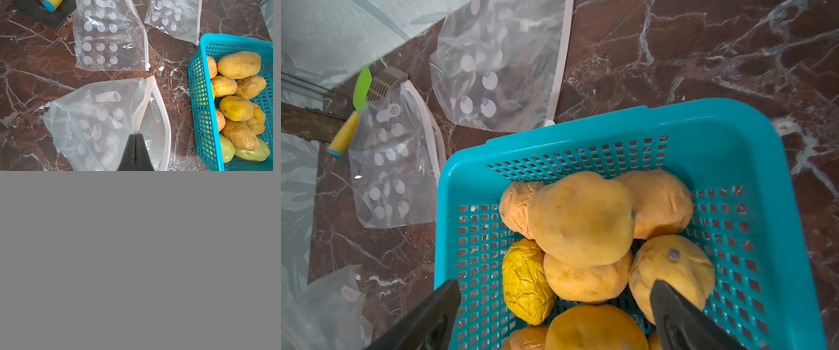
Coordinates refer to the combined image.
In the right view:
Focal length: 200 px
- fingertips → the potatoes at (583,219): 5.4 cm
